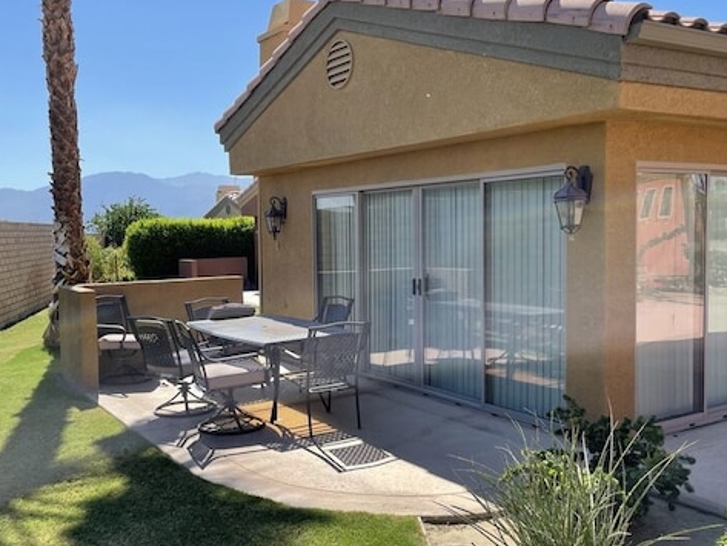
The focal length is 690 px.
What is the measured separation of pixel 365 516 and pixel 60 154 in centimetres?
1078

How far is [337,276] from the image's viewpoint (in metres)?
10.7

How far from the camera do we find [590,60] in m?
6.08

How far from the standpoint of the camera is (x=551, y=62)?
6468 millimetres

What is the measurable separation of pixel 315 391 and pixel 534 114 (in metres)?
3.60

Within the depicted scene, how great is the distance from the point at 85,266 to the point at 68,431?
654cm

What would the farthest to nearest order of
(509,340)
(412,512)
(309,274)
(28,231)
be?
(28,231)
(309,274)
(509,340)
(412,512)

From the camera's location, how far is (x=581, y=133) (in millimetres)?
6784

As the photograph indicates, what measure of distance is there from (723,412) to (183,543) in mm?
6107

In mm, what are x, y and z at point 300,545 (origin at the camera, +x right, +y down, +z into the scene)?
(-435, 1875, 4690)

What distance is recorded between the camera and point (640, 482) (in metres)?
4.59

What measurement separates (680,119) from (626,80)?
120cm

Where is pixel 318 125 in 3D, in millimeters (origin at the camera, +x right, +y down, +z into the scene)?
(-650, -2133, 9988)

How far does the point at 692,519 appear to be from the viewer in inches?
205

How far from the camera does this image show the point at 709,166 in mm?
7509

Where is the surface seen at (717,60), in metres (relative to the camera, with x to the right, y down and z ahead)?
(3.24, -1.95, 6.58)

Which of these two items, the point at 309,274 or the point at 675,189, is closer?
the point at 675,189

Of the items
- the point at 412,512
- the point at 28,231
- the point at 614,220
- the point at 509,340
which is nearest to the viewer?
the point at 412,512

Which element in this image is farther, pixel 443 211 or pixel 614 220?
pixel 443 211

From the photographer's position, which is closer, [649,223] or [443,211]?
[649,223]

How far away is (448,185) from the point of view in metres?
8.62

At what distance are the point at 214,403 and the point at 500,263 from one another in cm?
366

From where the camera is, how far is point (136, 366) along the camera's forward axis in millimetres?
10620
